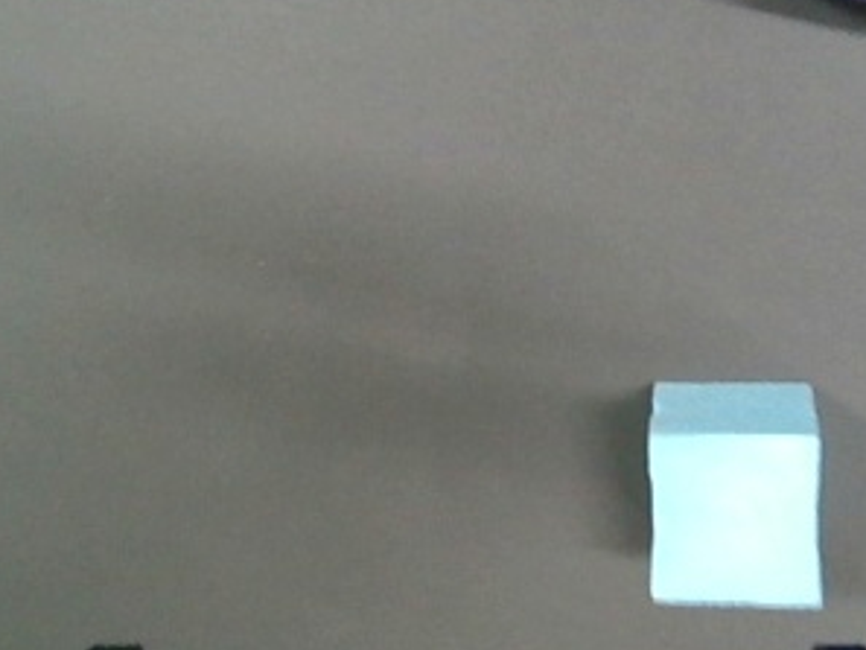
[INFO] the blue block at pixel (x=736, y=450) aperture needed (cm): 5.5
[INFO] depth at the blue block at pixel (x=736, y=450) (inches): 15.1
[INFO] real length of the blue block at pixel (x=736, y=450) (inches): 3.2
